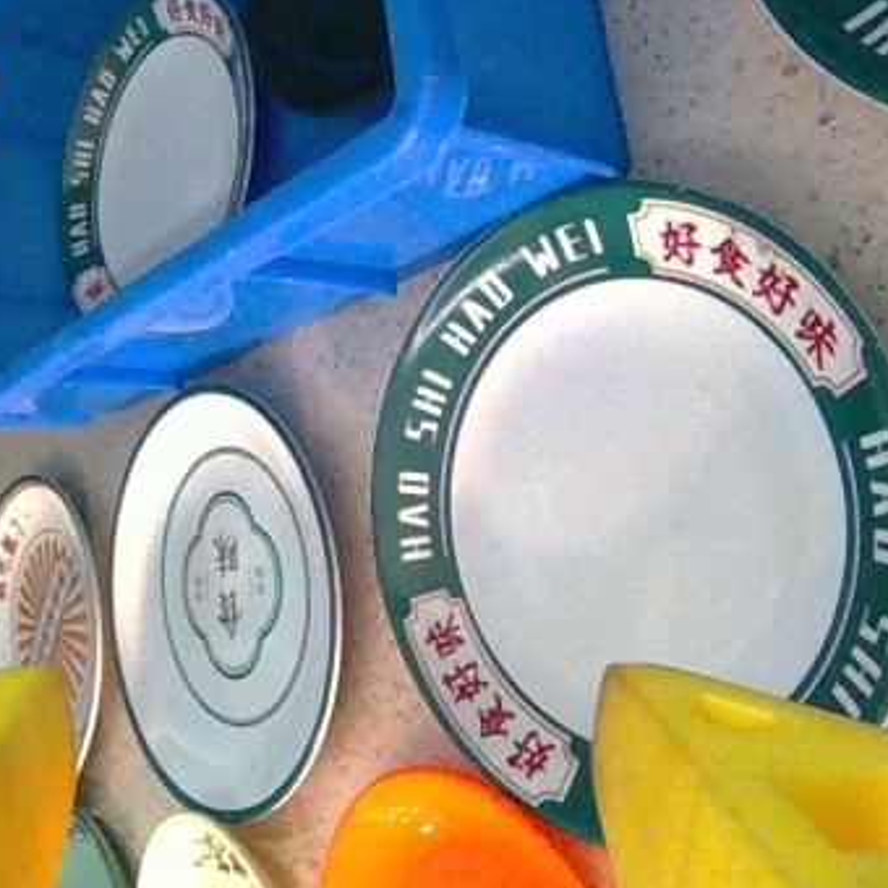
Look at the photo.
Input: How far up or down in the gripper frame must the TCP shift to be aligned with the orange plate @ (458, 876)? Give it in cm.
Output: Down: 22.5 cm.
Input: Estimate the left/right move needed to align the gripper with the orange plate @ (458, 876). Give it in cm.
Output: Right: 4.3 cm.
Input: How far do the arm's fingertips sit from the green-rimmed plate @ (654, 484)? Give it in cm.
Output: 20.9 cm.
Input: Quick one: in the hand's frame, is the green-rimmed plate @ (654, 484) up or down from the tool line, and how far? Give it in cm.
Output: Down: 8.9 cm.
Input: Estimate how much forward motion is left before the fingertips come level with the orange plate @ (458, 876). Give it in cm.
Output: 14.6 cm.
